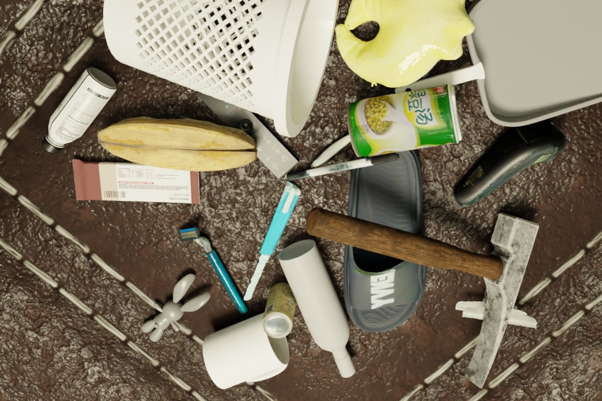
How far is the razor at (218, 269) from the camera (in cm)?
80.3
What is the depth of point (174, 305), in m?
0.800
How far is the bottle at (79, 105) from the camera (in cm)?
73.1
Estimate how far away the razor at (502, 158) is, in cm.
74.9
